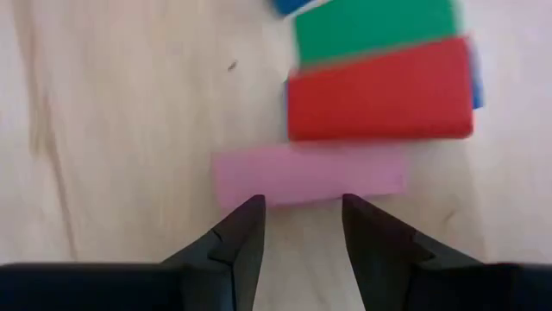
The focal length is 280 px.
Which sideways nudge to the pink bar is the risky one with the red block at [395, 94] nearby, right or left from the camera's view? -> Right.
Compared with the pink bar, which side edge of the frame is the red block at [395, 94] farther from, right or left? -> Left.
